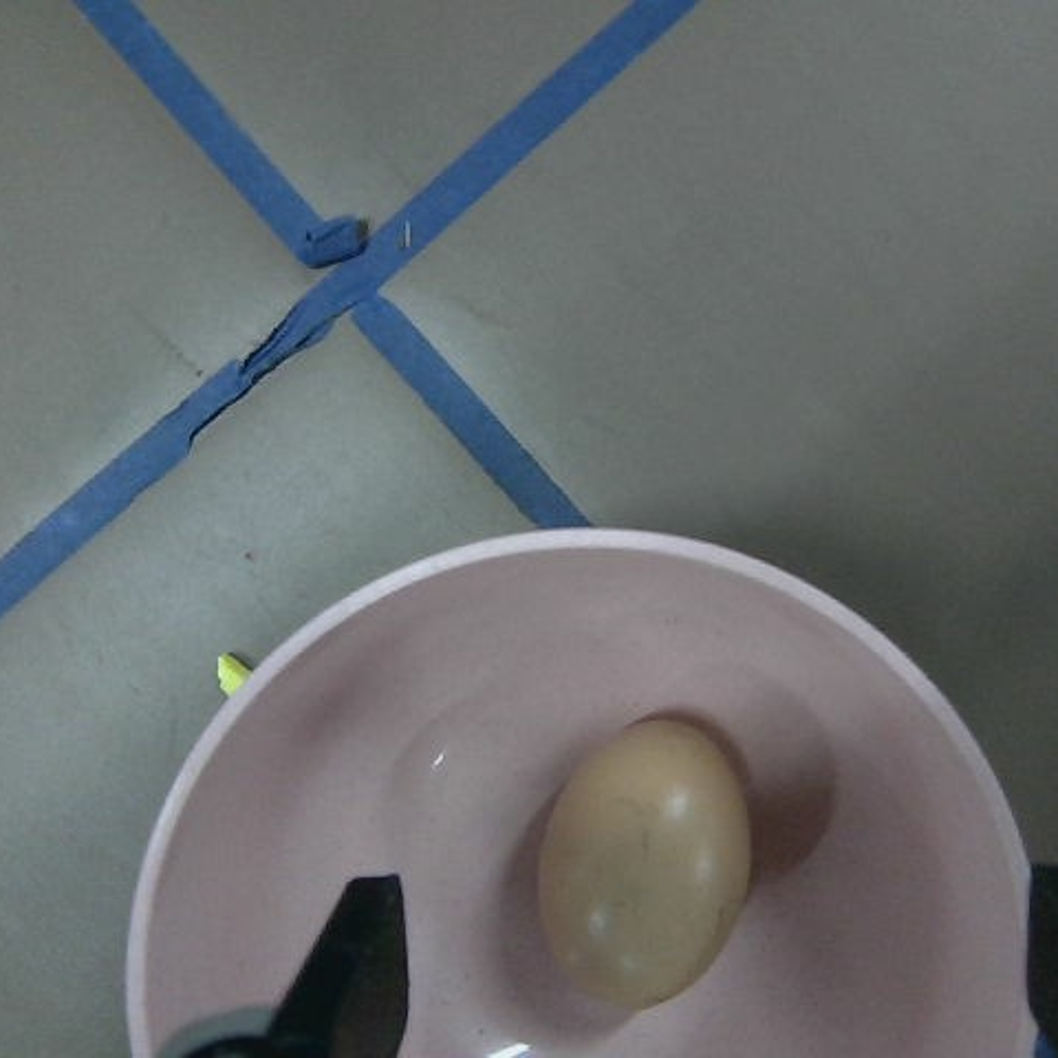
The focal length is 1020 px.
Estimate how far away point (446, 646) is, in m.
0.206
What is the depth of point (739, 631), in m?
0.201
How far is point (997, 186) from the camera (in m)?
0.236
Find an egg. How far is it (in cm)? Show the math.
Position in the image: (646, 849)
Opposite edges: (600, 998), (691, 726)
Span in the image = sqrt((691 - 600)**2 + (998 - 726)**2) = 287 px
True span ~ 5.6 cm
Distance from the camera = focal length * true span / span in the image = 1020 * 5.6 / 287 = 19.9 cm
